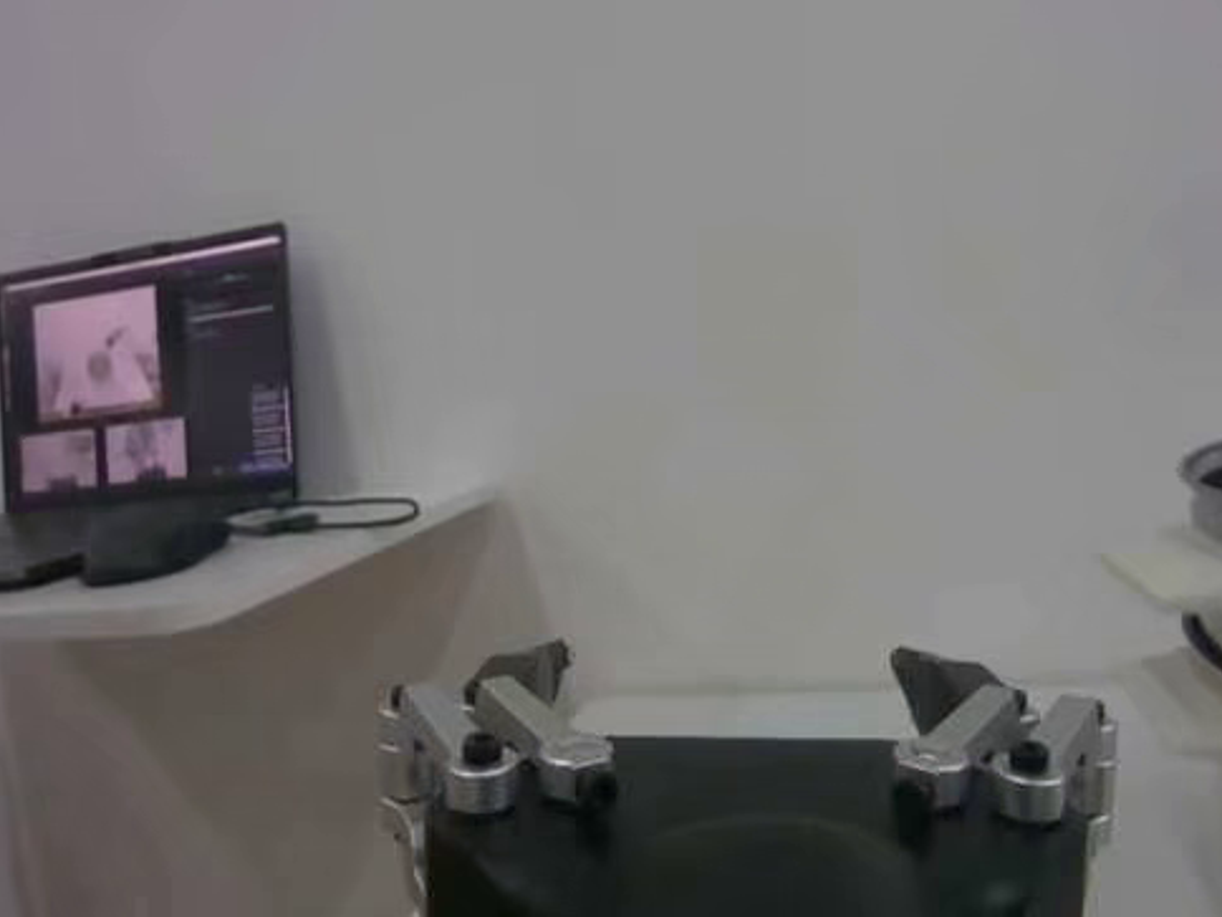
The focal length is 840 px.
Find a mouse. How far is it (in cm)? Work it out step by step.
Location: (150, 544)
Endpoints: (85, 555), (229, 529)
Size in the image = √((229 − 85)² + (555 − 529)²) = 146 px
True size ≈ 8.7 cm
Depth = focal length × true size ÷ size in the image = 840 × 8.7 ÷ 146 = 50.1 cm
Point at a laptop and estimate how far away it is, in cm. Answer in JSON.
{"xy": [145, 334], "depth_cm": 77.1}
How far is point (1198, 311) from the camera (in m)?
0.612
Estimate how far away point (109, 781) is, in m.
0.863
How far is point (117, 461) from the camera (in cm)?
77.5
